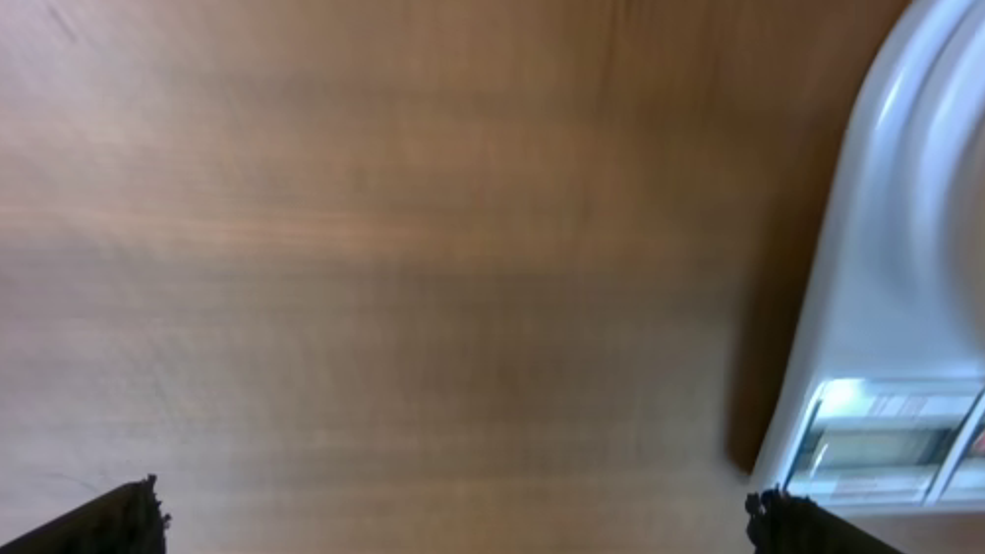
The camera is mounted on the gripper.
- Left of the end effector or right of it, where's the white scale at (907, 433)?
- right
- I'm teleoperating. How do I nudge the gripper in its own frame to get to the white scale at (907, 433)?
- right 16.3 cm, down 7.7 cm, forward 11.9 cm
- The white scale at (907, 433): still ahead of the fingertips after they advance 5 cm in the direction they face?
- yes
